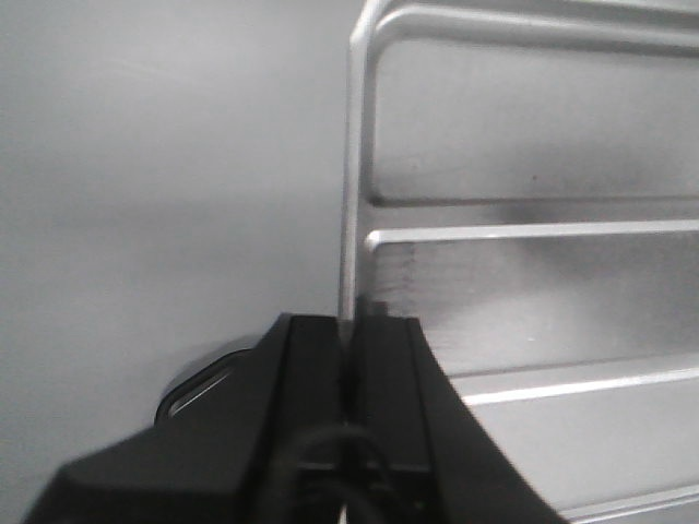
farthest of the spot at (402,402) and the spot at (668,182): The spot at (668,182).
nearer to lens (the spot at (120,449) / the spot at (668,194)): The spot at (120,449).
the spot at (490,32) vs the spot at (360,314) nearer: The spot at (360,314).
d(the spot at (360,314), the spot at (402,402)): 34 millimeters.
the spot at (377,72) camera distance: 139 millimeters.
